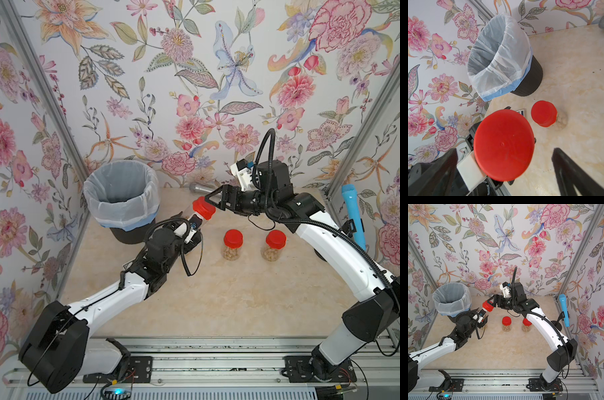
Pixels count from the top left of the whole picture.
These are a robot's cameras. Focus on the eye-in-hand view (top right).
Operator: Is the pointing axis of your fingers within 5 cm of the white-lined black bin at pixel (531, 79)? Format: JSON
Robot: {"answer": false}
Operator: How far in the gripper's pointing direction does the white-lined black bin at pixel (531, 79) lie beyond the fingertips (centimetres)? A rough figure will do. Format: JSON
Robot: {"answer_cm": 37}
